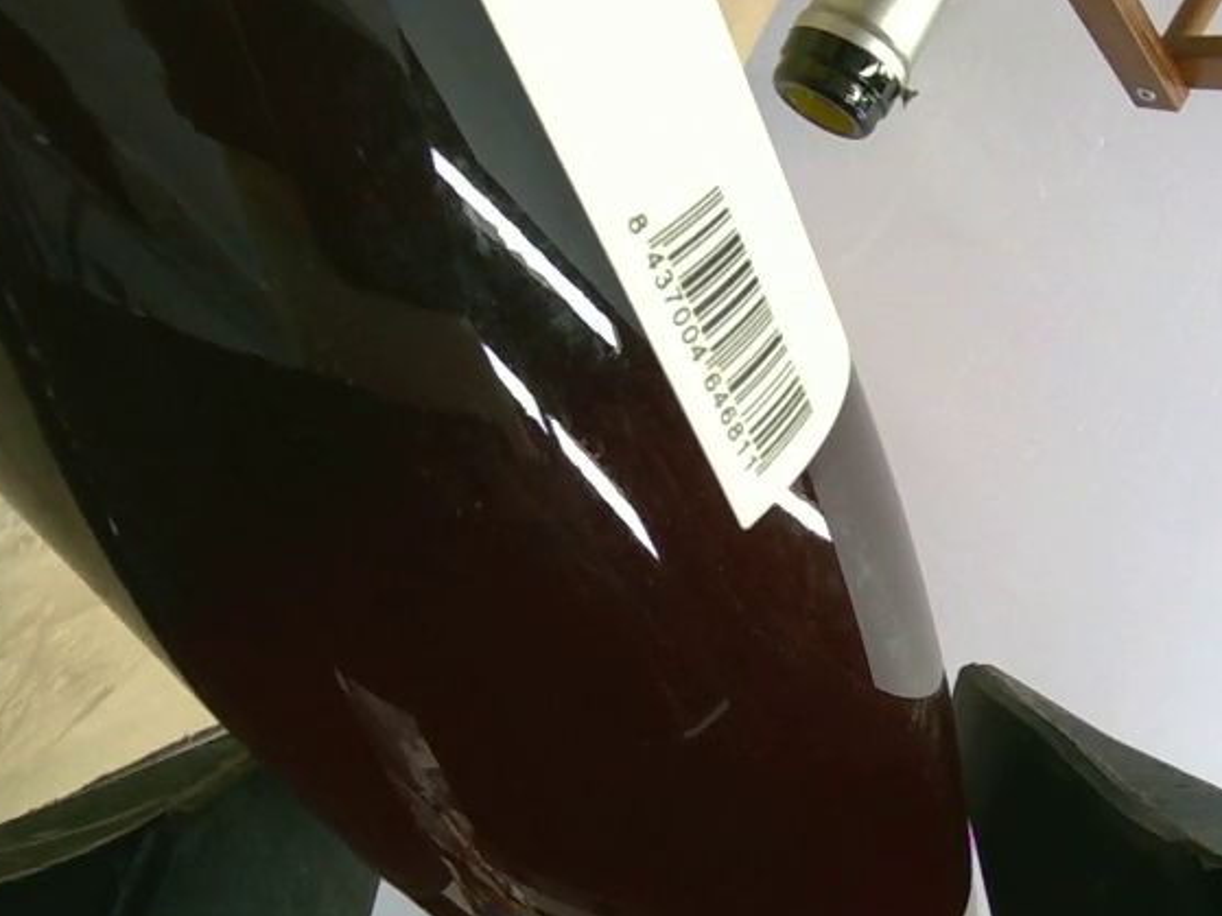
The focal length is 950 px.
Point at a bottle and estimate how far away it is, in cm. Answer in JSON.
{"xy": [291, 374], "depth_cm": 6.4}
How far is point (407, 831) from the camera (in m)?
0.083
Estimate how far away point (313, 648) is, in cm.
7.4
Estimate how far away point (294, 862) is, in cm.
10.5
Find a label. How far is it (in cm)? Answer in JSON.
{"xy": [626, 60], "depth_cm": 6.9}
